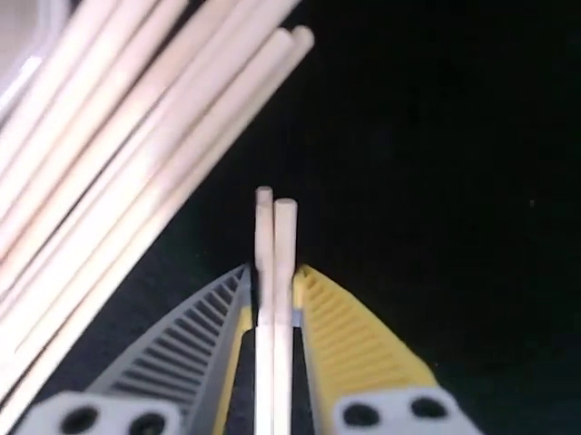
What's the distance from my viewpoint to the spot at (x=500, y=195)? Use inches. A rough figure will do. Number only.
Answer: 5
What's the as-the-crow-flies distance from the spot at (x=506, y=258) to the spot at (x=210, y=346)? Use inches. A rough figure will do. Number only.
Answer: 4
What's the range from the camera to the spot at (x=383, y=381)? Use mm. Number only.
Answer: 85
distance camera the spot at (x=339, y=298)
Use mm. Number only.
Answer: 112
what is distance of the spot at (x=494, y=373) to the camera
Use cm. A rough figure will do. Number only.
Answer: 14
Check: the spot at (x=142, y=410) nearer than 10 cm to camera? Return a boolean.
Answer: True
